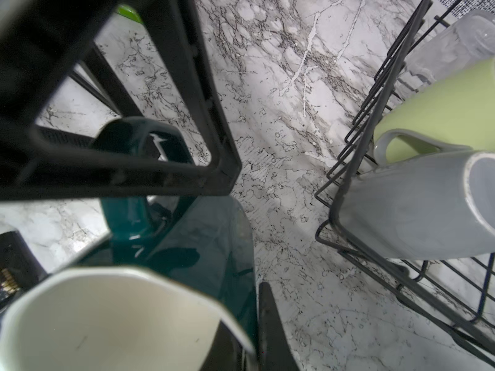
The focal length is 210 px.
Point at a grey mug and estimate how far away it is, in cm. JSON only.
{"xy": [447, 204], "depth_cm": 12.5}
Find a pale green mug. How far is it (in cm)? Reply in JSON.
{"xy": [489, 106], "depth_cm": 15.1}
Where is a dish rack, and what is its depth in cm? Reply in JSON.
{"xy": [419, 286], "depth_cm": 11.0}
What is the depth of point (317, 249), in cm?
22.7
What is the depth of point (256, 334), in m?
0.069
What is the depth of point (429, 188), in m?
0.135
